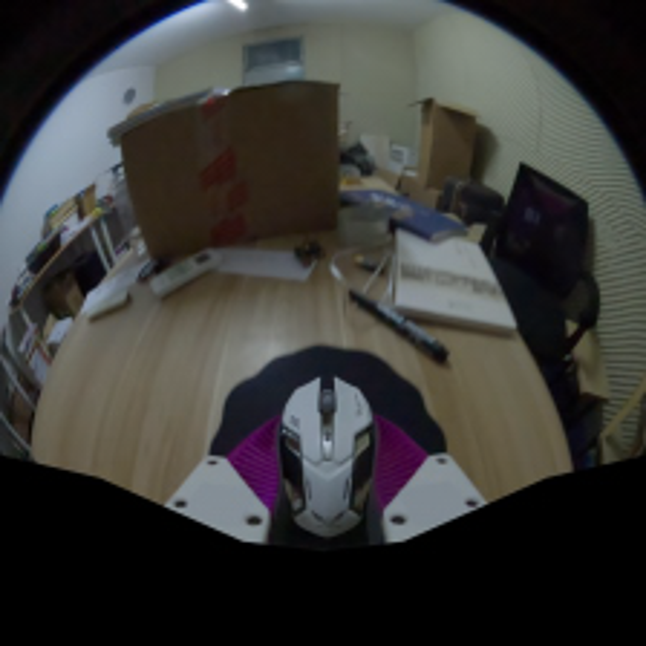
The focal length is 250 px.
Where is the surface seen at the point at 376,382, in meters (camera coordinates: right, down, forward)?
(0.051, 0.057, 0.234)

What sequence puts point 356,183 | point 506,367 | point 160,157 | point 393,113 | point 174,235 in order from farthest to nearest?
point 393,113 > point 356,183 > point 174,235 > point 160,157 > point 506,367

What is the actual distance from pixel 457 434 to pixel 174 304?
400 millimetres

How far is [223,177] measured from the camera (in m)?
0.36

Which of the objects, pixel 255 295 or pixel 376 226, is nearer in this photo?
pixel 255 295

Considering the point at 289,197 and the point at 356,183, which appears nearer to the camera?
the point at 289,197

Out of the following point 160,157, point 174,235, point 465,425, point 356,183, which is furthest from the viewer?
point 356,183

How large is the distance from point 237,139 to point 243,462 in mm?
443

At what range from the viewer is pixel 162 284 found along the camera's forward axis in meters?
0.35

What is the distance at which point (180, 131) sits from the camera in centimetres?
27.4

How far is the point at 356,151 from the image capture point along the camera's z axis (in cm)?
96.1

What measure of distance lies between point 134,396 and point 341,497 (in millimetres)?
262

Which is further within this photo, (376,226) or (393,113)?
(393,113)

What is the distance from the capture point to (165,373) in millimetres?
246

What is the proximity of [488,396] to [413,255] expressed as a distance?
24.9 cm

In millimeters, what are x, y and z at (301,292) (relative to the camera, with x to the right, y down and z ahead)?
(-30, -40, 339)

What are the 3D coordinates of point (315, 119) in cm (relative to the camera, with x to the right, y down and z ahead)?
(-1.3, -34.3, 32.2)

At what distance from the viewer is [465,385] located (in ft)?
0.74

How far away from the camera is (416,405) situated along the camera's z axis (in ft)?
0.70

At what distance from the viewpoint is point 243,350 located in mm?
270

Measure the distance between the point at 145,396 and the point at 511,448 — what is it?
38.8 centimetres

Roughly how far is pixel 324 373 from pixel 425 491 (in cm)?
17.8

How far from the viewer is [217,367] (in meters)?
0.25
